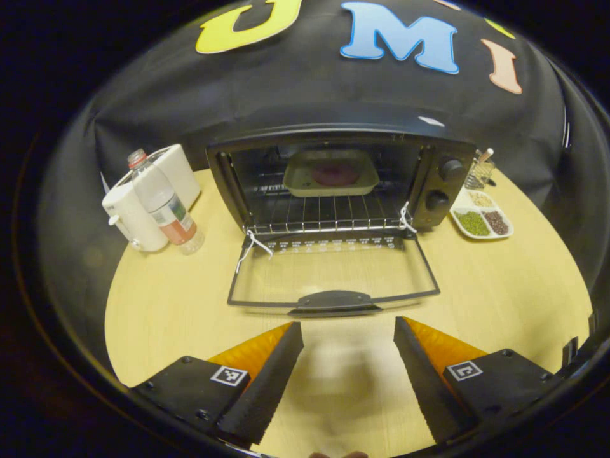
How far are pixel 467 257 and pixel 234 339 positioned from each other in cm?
38.8

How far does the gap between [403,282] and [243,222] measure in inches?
10.26

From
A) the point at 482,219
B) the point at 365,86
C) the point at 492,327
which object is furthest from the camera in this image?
the point at 365,86

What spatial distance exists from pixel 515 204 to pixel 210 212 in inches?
30.22

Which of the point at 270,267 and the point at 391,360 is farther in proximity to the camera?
the point at 270,267

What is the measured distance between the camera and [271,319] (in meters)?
0.243

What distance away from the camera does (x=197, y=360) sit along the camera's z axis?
0.071m

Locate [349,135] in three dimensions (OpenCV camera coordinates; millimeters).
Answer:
(42, -111, 188)

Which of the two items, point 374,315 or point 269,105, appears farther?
point 269,105

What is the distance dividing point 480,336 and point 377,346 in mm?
155

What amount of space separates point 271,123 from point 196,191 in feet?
1.093

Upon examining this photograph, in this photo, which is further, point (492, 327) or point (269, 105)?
point (269, 105)

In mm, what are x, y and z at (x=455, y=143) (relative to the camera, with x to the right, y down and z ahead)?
(172, -120, 172)

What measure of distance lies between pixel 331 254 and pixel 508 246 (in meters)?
0.358

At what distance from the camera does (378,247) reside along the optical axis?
11.81 inches

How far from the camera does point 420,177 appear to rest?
0.746 ft

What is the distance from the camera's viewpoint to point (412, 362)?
81 millimetres

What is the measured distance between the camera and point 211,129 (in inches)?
18.29

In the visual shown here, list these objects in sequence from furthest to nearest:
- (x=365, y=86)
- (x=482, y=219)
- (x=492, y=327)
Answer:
(x=365, y=86)
(x=482, y=219)
(x=492, y=327)

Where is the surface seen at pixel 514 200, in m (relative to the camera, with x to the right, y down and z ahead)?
(0.557, -0.096, 0.323)

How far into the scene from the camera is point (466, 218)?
304 mm

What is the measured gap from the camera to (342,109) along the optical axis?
0.261 m

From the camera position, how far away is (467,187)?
36.0 centimetres
